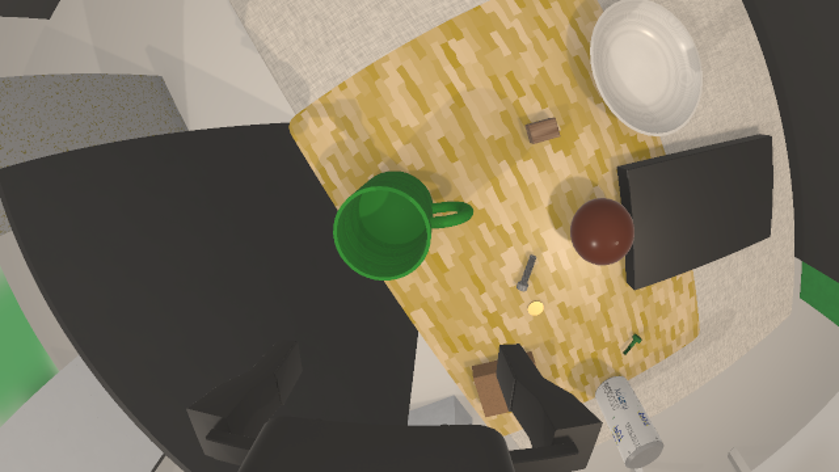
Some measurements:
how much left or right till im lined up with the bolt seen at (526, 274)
12.4 centimeters to the right
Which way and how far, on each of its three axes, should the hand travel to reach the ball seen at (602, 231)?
17.4 centimeters to the right, 3.9 centimeters up and 13.5 centimeters forward
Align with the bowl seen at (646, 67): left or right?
Right
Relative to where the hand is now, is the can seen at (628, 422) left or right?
Right
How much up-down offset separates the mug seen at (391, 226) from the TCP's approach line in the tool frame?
3.2 centimeters up
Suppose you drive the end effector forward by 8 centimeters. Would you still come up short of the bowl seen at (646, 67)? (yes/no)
Yes
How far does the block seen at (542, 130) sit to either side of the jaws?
12.4 centimeters to the right
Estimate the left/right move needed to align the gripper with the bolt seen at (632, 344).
28.9 centimeters to the right
